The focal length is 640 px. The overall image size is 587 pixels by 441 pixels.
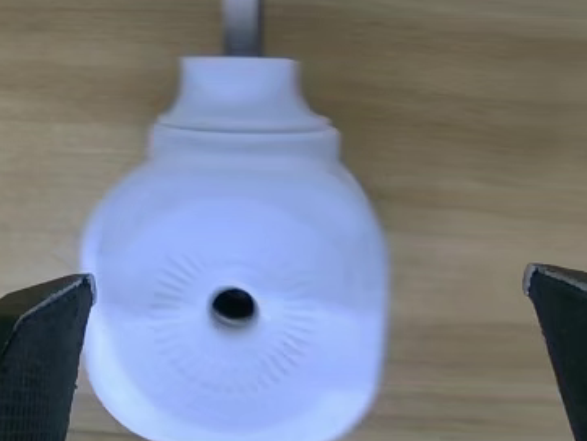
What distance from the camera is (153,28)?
0.14 metres

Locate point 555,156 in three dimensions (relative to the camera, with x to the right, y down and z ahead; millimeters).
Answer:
(59, -14, 146)

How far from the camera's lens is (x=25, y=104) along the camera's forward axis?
14.3 centimetres

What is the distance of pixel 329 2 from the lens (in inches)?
5.49

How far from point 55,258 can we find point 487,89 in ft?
0.36

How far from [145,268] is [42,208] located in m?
0.06

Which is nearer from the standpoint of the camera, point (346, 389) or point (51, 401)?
point (51, 401)

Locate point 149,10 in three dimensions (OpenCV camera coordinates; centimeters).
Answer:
(-3.2, -4.7, 14.0)

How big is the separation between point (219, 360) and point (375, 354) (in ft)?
0.09

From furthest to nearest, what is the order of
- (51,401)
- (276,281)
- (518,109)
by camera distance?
(518,109) > (276,281) > (51,401)

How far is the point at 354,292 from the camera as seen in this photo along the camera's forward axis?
0.349 feet

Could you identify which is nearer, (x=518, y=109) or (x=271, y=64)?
(x=271, y=64)

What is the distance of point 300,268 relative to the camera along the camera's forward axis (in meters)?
0.10

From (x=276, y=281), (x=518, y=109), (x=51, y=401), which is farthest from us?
(x=518, y=109)

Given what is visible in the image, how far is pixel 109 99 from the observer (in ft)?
0.47

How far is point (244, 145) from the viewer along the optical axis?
0.347 feet

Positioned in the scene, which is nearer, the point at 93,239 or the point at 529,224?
the point at 93,239

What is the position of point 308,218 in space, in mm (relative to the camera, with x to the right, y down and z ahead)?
(2, 0, 104)

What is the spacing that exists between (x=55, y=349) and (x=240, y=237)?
0.03m

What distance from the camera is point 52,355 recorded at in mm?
82

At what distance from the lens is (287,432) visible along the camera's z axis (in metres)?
0.11

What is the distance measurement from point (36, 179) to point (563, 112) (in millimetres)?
123

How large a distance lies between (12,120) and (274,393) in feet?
0.29
